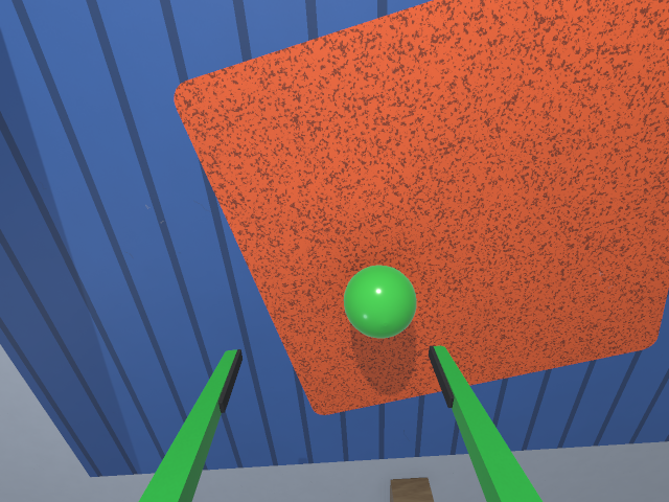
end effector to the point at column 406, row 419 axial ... 3.2 in
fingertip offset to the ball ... 1.0 in right, then 0.0 in up, then 1.5 in forward
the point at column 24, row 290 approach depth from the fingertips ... 2.9 in
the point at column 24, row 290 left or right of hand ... Left
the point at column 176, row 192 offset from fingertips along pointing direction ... 2.9 in
